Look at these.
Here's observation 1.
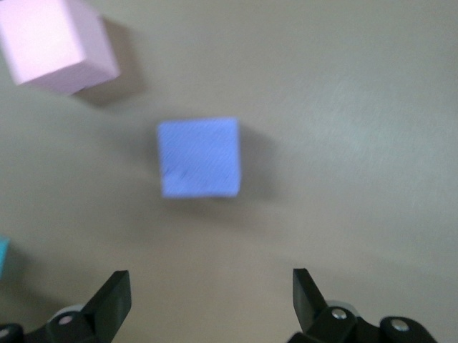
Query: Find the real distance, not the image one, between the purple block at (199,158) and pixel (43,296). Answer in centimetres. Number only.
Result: 26.8
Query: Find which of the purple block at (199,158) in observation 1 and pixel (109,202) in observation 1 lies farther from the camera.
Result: pixel (109,202) in observation 1
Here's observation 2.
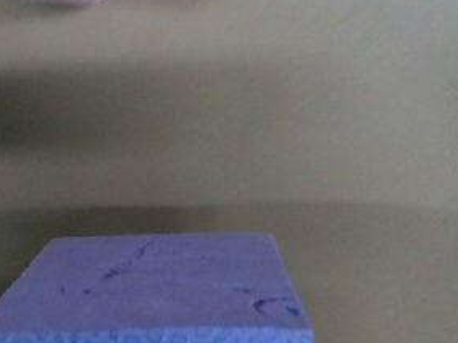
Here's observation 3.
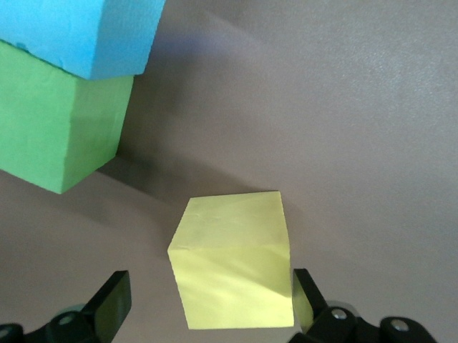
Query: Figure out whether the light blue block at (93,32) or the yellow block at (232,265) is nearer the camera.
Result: light blue block
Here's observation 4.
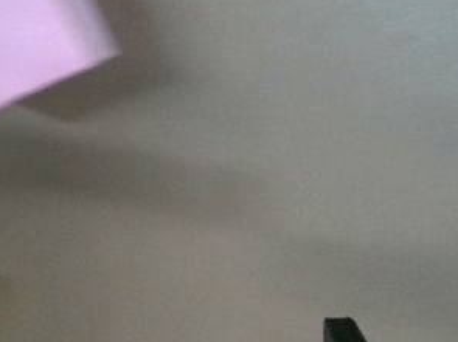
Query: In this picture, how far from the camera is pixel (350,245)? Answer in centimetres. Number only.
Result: 31.4
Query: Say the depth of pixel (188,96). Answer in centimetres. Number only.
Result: 29.0
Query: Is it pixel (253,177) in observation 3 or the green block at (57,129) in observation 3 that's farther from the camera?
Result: pixel (253,177) in observation 3
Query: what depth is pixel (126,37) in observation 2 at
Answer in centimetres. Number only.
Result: 21.1
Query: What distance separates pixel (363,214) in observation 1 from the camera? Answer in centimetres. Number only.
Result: 27.1
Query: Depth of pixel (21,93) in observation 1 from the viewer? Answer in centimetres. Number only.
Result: 28.6
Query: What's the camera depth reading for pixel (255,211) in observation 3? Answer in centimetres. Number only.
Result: 16.9
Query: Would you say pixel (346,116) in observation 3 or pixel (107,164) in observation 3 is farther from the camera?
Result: pixel (107,164) in observation 3
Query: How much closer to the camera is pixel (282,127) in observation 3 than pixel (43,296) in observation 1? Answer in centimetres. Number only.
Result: 14.3
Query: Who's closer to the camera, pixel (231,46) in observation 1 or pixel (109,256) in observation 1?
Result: pixel (231,46) in observation 1
